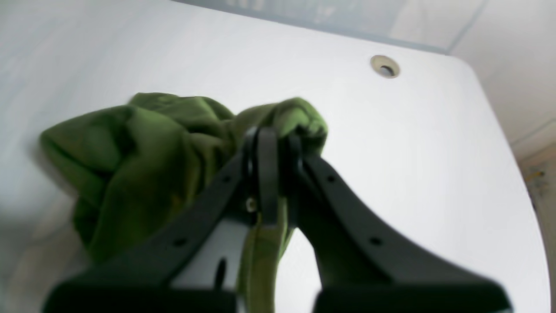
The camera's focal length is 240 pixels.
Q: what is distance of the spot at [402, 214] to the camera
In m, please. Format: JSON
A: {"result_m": 0.352}
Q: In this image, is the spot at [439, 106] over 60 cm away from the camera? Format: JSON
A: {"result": false}
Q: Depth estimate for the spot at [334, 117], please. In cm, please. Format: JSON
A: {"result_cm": 41.3}
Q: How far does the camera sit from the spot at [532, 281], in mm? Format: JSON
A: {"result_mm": 337}
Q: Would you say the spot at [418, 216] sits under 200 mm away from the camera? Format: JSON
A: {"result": false}
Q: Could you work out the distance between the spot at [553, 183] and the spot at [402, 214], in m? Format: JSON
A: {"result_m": 1.215}
